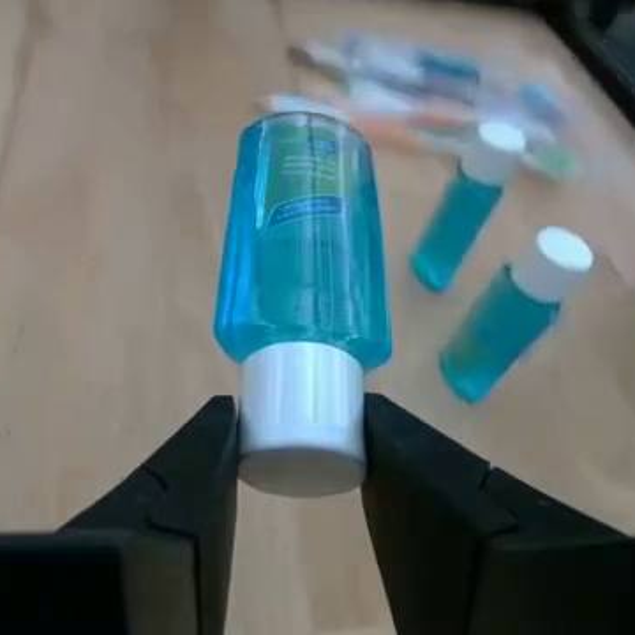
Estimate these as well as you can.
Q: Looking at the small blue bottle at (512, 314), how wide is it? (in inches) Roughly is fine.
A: 1
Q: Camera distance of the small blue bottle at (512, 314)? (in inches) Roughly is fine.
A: 9
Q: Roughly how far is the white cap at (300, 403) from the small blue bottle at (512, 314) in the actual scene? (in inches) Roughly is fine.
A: 7
